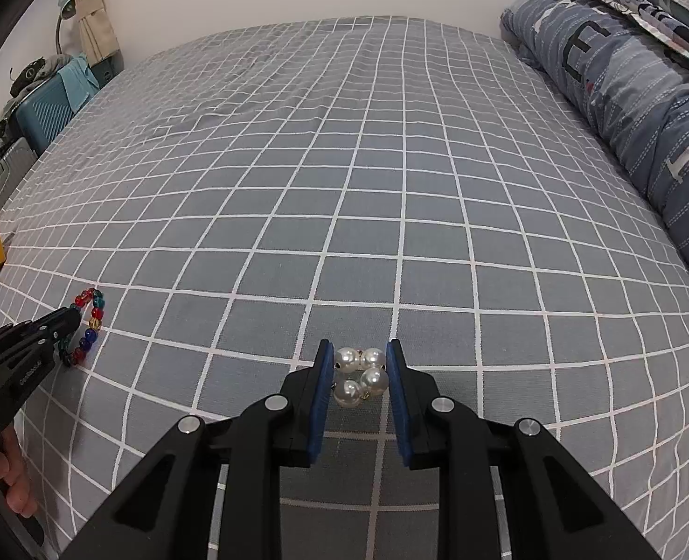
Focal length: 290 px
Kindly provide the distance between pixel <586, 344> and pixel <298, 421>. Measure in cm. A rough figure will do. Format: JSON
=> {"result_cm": 18}
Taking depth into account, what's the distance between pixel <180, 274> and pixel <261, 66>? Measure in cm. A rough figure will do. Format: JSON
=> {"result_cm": 55}
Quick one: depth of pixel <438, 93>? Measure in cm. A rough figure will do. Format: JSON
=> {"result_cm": 37}
